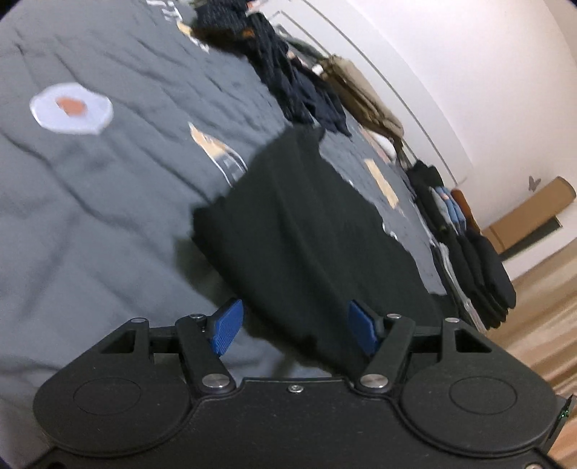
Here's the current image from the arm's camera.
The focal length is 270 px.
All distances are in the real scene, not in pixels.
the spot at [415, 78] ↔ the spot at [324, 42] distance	24.9 inches.
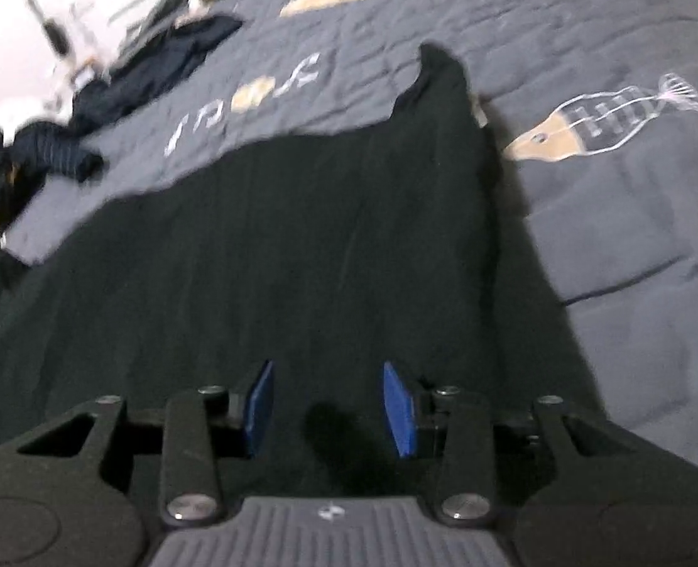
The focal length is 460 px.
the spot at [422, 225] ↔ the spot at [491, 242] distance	1.4 inches.
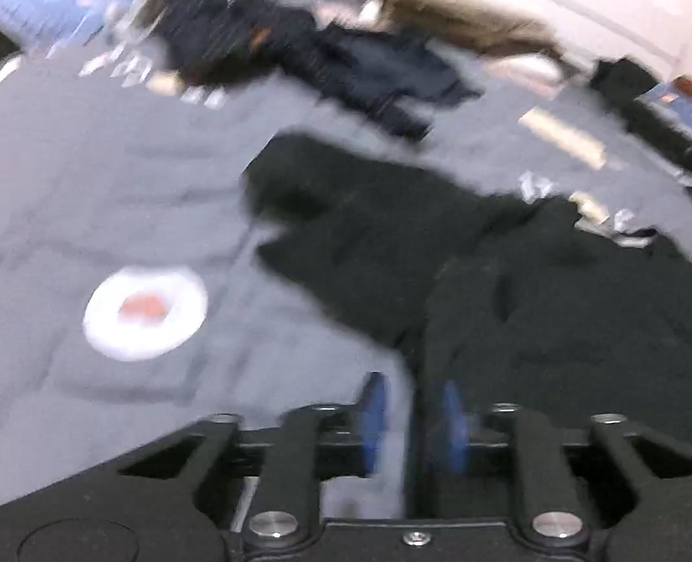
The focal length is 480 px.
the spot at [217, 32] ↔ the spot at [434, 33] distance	39.2 inches.
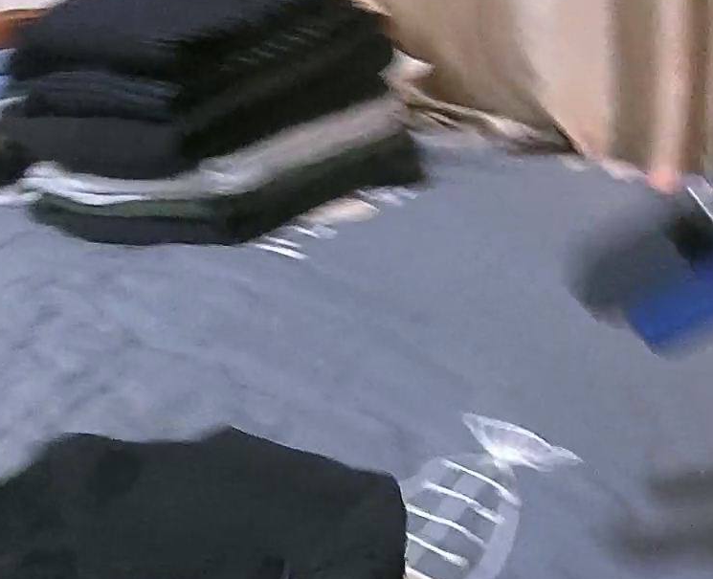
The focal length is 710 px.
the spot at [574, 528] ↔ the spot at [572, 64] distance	48.4 inches.
